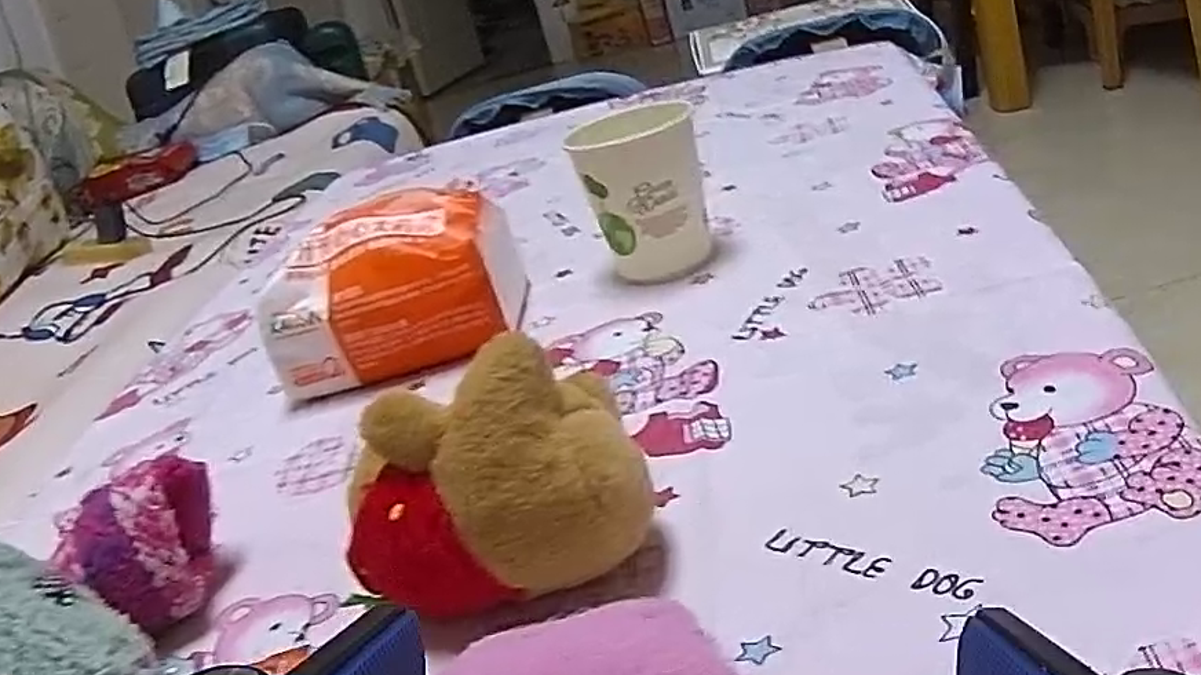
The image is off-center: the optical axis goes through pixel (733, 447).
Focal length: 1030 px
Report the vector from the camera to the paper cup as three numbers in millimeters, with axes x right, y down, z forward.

(-22, -79, 450)

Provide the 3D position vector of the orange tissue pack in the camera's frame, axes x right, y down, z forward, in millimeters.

(-127, -30, 428)

